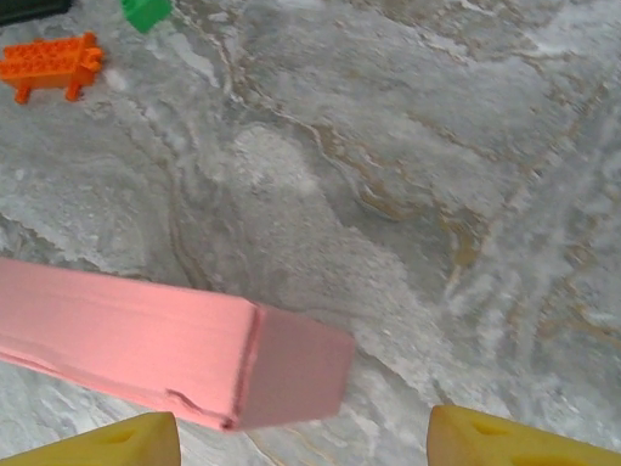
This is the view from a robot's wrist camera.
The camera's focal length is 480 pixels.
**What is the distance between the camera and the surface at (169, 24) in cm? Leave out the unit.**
36.4

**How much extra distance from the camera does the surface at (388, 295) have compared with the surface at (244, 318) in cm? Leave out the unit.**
8.9

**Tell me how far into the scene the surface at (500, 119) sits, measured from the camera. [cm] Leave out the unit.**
24.7

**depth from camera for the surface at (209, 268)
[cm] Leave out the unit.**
29.0

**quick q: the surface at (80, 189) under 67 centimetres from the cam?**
yes

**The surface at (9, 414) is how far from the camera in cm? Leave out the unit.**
32.1

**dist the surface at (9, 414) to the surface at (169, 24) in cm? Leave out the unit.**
30.8

